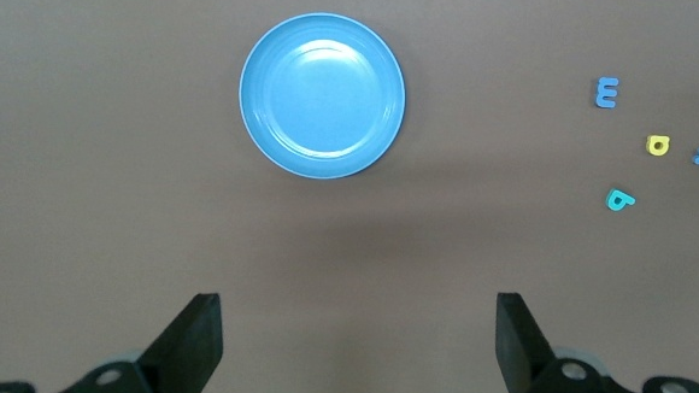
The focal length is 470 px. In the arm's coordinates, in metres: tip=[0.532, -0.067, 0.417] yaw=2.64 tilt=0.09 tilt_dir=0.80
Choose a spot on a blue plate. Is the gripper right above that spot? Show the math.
Blue plate: at (322, 84)
Spot straight below the gripper: (388, 121)
Error right in the image ≈ -0.080 m
Error up in the image ≈ 0.045 m
Image right, in the arm's axes = (cos(yaw), sin(yaw)) = (cos(2.64), sin(2.64)) = (-0.877, 0.481)
Image up, in the arm's axes = (-sin(yaw), cos(yaw)) = (-0.481, -0.877)
Move = error right × image right + error up × image up = -0.080 × (-0.877, 0.481) + 0.045 × (-0.481, -0.877) = (0.049, -0.078) m
New position = tip + move = (0.532, -0.067) + (0.049, -0.078) = (0.581, -0.145) m
Distance to move = √(0.049² + (-0.078)²) = 0.092 m
Lined up (within 0.02 m)? 0.092 ≥ 0.02, so no
